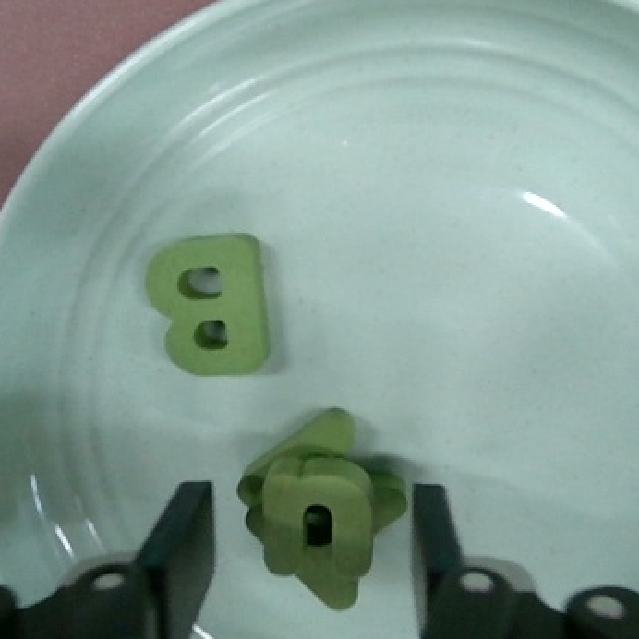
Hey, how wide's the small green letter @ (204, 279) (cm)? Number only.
2.3
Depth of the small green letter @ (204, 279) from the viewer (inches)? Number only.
6.4
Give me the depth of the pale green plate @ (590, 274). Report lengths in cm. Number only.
16.0
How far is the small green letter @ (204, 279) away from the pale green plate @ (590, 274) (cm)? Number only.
8.7
